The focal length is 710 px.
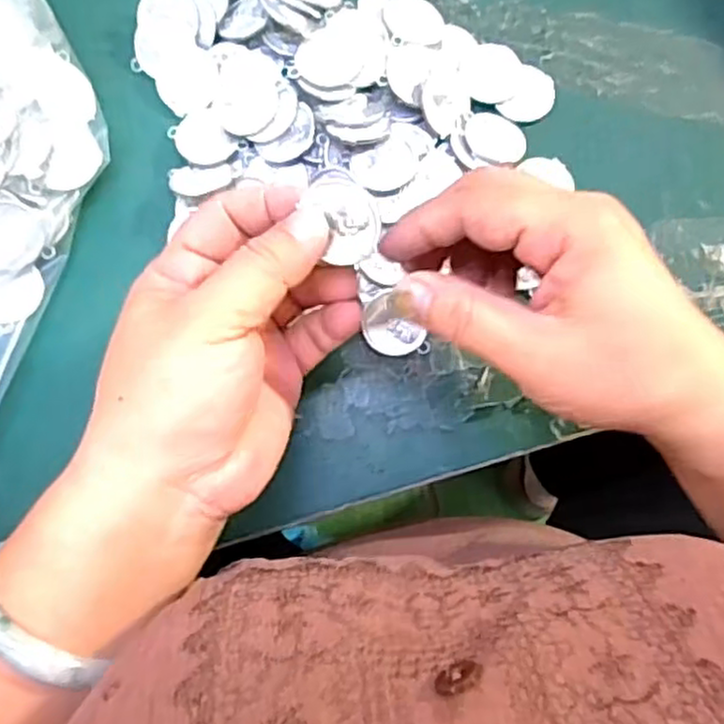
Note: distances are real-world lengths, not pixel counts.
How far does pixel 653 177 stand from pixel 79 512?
0.948 feet

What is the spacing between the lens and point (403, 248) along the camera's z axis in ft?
0.820

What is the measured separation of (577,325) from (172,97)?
228mm

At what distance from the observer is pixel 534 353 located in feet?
0.728

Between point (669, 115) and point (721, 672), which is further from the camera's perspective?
point (669, 115)

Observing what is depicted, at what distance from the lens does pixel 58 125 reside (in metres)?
0.317

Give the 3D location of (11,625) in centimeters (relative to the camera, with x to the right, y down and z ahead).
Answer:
(-10.5, 8.0, 21.6)

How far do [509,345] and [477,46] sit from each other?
189 mm

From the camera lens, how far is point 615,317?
21.0cm

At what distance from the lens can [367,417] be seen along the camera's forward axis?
31.4 cm

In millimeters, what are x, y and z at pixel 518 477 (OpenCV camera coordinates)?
(223, 165, 994)

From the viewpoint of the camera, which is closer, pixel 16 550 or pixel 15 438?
pixel 16 550

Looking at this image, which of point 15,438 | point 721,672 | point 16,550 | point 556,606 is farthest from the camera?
point 15,438

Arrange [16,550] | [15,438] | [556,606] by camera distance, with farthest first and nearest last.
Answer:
[15,438]
[16,550]
[556,606]

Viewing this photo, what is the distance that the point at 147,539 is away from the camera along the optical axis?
8.80 inches

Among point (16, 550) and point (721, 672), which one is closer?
point (721, 672)

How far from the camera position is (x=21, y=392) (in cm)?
31.5

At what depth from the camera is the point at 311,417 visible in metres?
0.315

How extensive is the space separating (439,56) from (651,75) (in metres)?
0.104

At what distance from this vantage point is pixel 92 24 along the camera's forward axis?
1.138ft

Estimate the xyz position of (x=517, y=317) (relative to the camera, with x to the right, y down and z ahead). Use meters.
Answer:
(0.049, -0.014, 0.223)

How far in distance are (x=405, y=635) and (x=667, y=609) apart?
2.95 inches

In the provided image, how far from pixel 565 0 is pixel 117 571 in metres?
0.330
